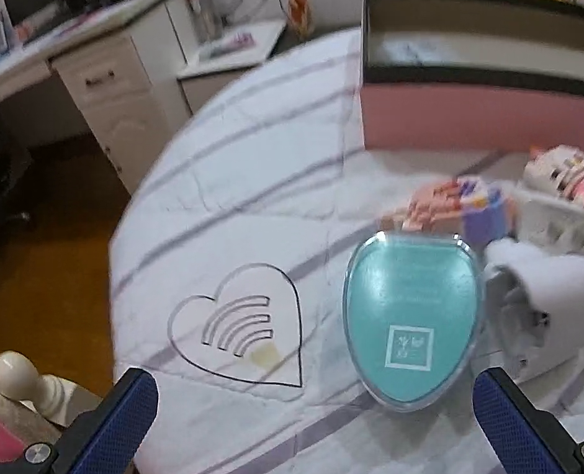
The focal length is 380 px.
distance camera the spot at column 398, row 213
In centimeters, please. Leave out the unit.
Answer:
18.4
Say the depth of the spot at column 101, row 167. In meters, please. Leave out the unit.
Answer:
1.690
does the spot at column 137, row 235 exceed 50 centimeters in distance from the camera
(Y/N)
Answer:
N
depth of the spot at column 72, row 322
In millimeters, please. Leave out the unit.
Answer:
1105
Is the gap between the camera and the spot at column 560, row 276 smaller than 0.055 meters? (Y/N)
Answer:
N
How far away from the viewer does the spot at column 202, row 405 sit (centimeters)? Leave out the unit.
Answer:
14.7
